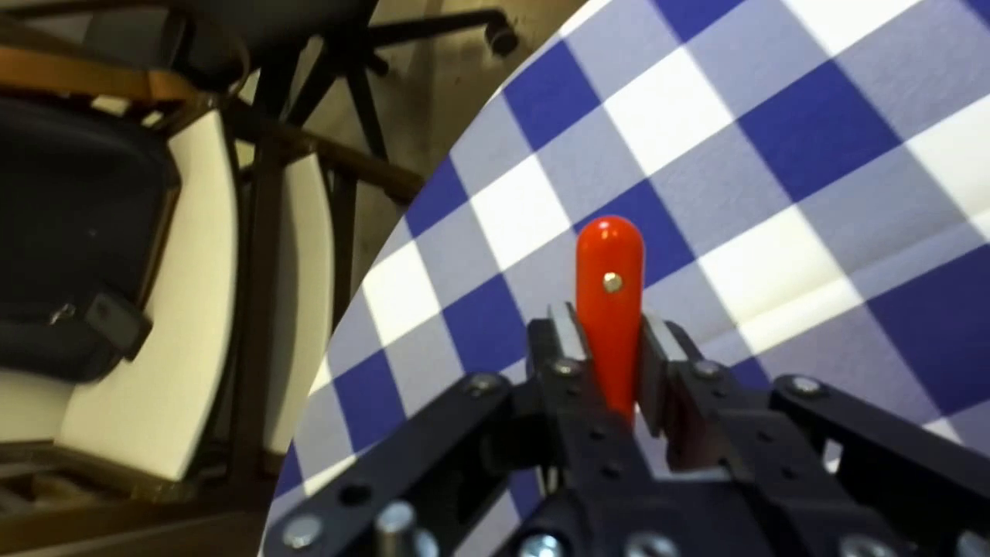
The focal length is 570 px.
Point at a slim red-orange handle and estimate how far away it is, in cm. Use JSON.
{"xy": [609, 240], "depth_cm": 14.6}
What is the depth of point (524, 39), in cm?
120.2
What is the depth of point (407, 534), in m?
0.083
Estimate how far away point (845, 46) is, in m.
0.221
